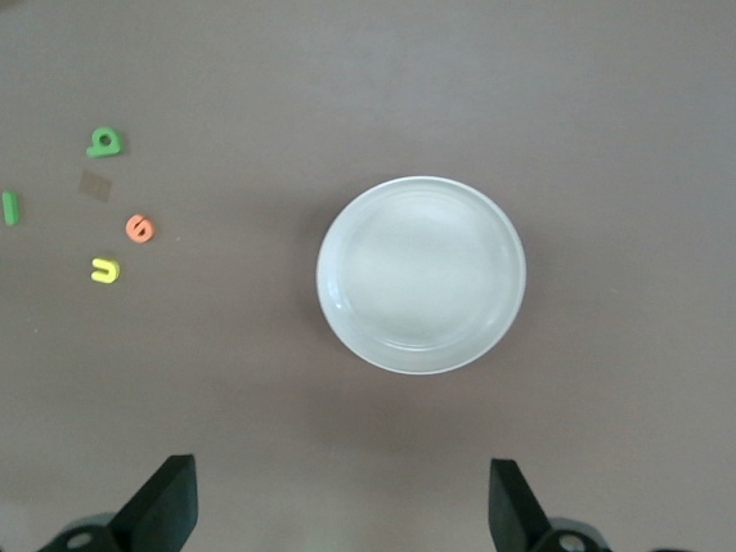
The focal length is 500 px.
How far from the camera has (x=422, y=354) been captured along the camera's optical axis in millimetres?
510

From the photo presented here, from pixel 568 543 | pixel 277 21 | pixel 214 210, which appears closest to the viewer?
pixel 568 543

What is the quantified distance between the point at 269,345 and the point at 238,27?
30.7 cm

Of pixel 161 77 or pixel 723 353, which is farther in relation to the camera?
pixel 723 353

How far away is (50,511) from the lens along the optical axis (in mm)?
610

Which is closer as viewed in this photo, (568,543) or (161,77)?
(568,543)

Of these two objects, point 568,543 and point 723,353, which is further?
point 723,353

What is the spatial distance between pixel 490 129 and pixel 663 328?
27.2cm

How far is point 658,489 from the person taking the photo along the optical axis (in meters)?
0.55

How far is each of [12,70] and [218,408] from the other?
15.21 inches

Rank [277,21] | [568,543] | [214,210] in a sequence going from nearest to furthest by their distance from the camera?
1. [568,543]
2. [277,21]
3. [214,210]

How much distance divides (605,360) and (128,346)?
51.1cm

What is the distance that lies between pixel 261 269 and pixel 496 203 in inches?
9.49

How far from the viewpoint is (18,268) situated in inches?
20.69

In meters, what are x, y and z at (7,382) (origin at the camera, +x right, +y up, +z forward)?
(-0.407, -0.121, 0.564)

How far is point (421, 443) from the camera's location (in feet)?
1.82

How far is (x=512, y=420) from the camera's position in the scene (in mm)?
538

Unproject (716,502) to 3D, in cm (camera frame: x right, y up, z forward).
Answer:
(40.0, -26.0, 55.1)

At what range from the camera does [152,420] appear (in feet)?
1.86

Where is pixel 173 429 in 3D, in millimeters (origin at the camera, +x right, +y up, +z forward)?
(-223, -175, 568)

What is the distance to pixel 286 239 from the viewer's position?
50.0 cm

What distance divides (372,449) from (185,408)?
215 millimetres

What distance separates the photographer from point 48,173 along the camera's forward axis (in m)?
0.50
